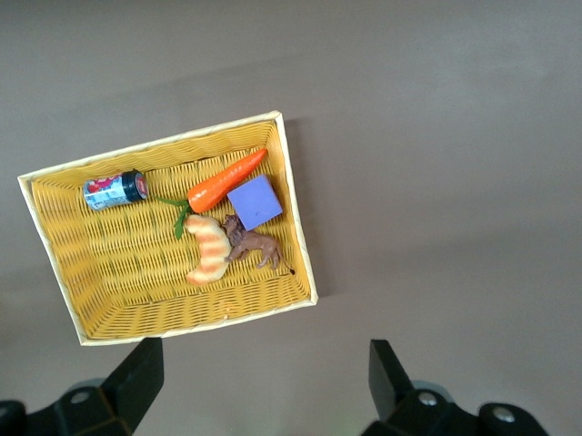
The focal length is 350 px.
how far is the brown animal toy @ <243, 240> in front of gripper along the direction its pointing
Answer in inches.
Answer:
roughly 15.1 inches
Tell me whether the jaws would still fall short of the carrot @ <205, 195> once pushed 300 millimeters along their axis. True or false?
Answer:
true
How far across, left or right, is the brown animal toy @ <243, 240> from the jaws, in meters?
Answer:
left by 0.063 meters
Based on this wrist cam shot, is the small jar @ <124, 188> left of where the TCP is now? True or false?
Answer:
true
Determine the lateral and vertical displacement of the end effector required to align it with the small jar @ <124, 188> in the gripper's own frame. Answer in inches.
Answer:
left by 9.2 inches; up by 2.5 inches
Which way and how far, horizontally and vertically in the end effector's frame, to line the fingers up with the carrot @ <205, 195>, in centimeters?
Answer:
left by 11.8 centimeters; up by 5.2 centimeters
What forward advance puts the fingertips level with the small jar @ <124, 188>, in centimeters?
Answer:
roughly 36.3 centimeters
